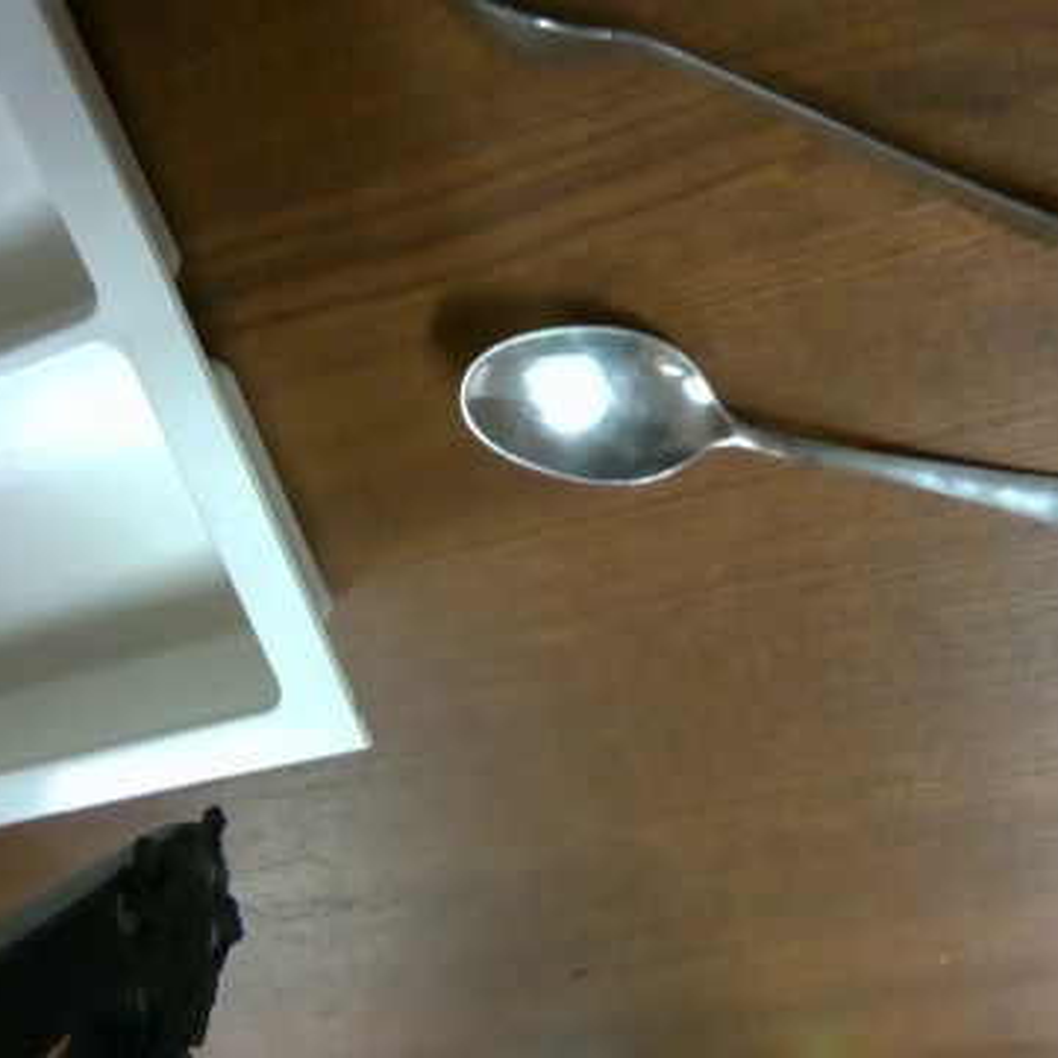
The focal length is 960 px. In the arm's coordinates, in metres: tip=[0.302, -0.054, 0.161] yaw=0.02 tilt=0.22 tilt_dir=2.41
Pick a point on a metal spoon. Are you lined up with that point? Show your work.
Metal spoon: at (980, 195)
Going straight down, the gripper lands at: (779, 483)
Offset right in the image: about 0.044 m
Offset up in the image: about 0.072 m
Image right, in the arm's axes = (cos(yaw), sin(yaw)) = (cos(0.02), sin(0.02)) = (1.000, 0.020)
Image up, in the arm's axes = (-sin(yaw), cos(yaw)) = (-0.020, 1.000)
Move = offset right * image right + offset up * image up = 0.044 * (1.000, 0.020) + 0.072 * (-0.020, 1.000) = (0.043, 0.073) m
Goal = tip + move = (0.302, -0.054) + (0.043, 0.073) = (0.345, 0.019) m
Length of the move = sqrt(0.043^2 + 0.073^2) = 0.085 m
Lined up (within 0.02 m)? 0.085 >= 0.02, so no
